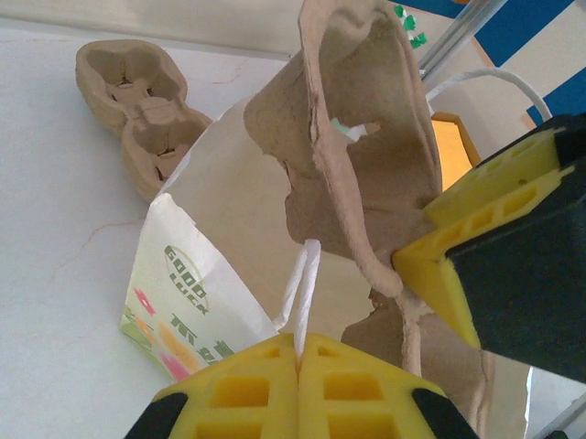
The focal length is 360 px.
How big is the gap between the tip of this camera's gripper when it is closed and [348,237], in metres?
0.03

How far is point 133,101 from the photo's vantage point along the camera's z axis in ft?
1.42

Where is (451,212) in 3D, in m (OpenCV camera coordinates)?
(0.067, -0.003, 0.151)

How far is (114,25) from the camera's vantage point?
53.4 cm

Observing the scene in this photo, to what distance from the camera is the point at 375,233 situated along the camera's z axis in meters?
0.16

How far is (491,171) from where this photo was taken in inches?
5.62

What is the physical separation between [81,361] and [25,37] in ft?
1.36

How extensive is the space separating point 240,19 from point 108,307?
19.71 inches

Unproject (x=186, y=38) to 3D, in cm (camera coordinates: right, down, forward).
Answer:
(-17.8, -29.9, 59.4)

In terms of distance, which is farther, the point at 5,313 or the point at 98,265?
the point at 98,265

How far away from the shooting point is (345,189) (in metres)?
0.10

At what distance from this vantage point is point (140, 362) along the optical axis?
1.131 feet

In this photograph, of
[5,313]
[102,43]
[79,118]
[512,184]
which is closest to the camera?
[512,184]

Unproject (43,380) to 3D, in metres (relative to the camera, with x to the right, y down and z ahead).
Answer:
(-0.216, 0.140, 0.308)

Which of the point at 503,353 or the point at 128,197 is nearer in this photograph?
the point at 503,353

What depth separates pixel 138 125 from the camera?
1.257ft

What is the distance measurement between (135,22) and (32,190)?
321 millimetres

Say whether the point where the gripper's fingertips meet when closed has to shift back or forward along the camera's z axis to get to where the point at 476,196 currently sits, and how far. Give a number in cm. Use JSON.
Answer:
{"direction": "forward", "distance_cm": 5.1}

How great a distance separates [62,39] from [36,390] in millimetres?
438

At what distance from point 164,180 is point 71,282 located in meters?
0.14

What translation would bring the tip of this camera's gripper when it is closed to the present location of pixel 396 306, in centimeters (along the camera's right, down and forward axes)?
(4.0, 0.1, 5.4)

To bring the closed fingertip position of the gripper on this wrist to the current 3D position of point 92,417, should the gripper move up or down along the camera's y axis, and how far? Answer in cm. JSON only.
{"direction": "down", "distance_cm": 13.8}

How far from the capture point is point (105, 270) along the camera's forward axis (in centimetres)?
37.0

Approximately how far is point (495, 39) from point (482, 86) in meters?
0.09

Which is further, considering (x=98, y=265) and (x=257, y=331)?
(x=98, y=265)

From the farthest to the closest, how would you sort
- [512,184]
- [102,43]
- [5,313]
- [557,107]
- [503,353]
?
[557,107] → [102,43] → [5,313] → [512,184] → [503,353]

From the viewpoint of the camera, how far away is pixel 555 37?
662mm
